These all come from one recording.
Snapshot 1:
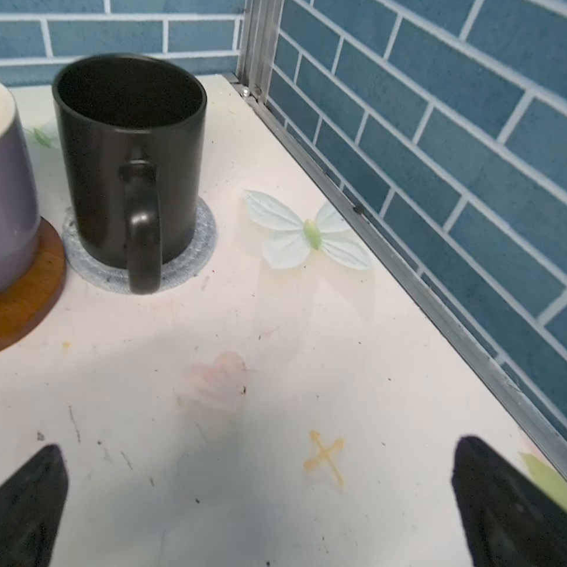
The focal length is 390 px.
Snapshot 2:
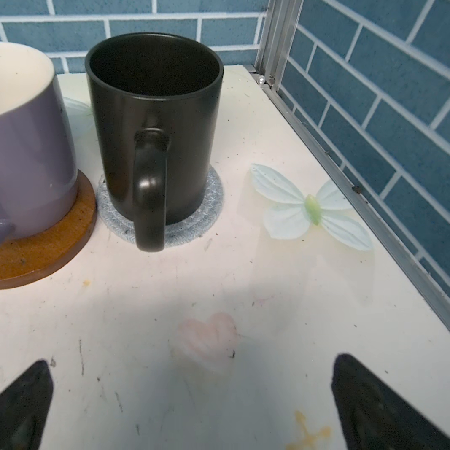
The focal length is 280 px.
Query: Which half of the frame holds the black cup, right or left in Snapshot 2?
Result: Left
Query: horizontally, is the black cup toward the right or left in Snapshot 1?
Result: Left
